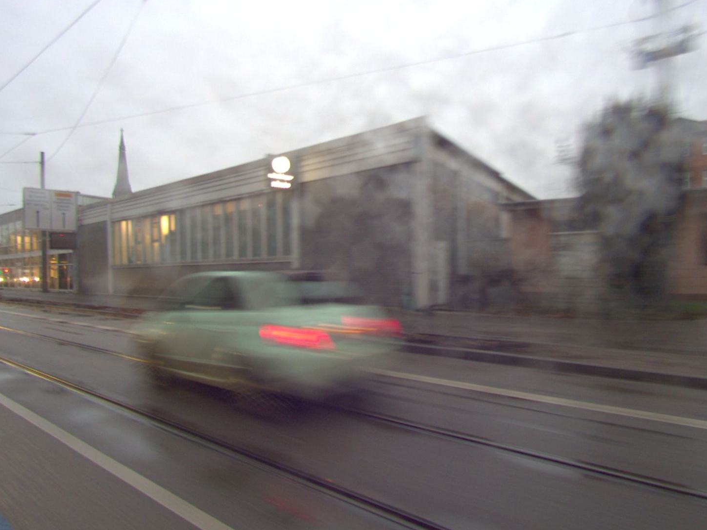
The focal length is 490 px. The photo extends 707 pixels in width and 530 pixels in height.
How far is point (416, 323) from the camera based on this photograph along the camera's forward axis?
4.84 metres

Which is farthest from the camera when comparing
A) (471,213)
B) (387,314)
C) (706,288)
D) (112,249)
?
(112,249)

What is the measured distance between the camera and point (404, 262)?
51.0 ft

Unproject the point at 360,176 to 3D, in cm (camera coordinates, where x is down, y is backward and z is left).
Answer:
(-298, -1681, -27)

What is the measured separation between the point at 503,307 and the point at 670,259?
5.10 meters

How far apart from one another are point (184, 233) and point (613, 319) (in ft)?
66.3

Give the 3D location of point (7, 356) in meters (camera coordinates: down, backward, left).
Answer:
(1.69, -9.49, 6.57)

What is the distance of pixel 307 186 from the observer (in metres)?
18.7

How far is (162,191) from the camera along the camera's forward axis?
26830 millimetres

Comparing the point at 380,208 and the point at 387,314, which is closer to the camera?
the point at 387,314

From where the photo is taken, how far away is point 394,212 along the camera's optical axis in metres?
15.8

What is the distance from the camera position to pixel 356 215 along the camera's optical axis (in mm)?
16940

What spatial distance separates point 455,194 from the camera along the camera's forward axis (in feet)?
57.8

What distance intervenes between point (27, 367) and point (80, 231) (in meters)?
29.8

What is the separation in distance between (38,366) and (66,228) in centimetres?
2888

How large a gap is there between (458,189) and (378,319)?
1415 centimetres

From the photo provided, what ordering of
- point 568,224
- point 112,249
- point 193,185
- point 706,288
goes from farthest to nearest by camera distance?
point 112,249 → point 193,185 → point 568,224 → point 706,288

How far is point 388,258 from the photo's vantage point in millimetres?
15995

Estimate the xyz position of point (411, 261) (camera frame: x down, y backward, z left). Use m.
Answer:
(-0.11, -15.41, -1.83)

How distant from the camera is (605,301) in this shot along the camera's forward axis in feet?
37.8

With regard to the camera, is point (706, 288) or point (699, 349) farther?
point (706, 288)

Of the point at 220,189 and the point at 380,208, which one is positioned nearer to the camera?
the point at 380,208

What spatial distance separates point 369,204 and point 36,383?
1080 inches
